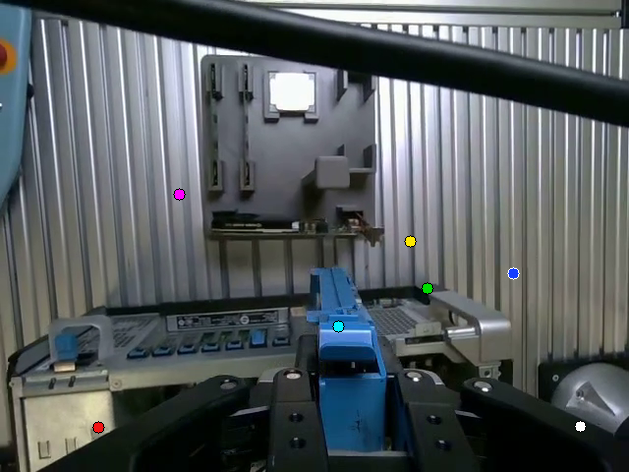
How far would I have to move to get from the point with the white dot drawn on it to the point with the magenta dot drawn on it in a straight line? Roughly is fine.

About 44 cm

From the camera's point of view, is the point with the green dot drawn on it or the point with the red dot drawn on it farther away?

The point with the green dot drawn on it

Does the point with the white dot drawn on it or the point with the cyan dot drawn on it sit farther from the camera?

The point with the cyan dot drawn on it

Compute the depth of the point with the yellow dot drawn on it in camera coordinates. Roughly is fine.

About 50 cm

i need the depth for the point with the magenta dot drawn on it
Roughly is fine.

About 46 cm

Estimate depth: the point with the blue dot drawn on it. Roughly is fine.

About 52 cm

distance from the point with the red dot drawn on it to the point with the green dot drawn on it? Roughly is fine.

About 37 cm

